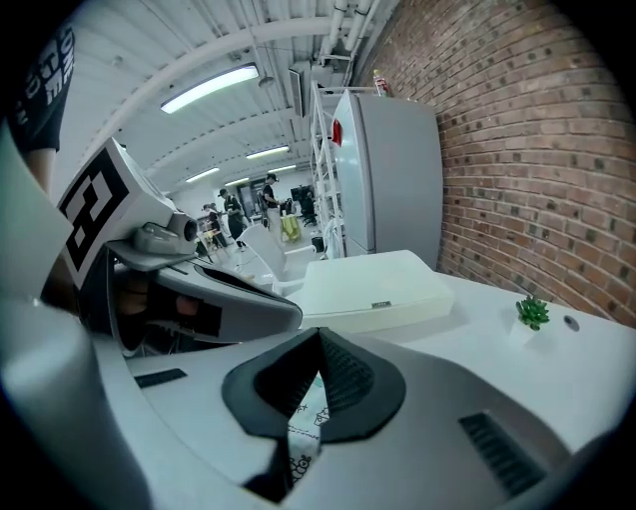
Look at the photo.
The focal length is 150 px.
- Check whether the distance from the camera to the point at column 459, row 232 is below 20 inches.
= no
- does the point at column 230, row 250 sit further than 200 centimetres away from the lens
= yes
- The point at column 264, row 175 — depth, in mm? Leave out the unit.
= 4016
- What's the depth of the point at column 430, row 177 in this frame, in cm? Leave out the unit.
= 70
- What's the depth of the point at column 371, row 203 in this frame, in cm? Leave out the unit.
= 74
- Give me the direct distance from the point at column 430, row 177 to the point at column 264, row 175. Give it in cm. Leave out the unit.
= 443
